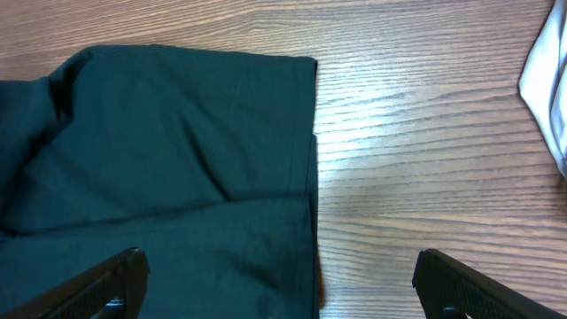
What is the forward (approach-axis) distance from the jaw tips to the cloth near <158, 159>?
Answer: 0.235 metres
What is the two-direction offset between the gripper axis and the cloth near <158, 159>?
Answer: left by 0.147 metres, down by 0.070 metres
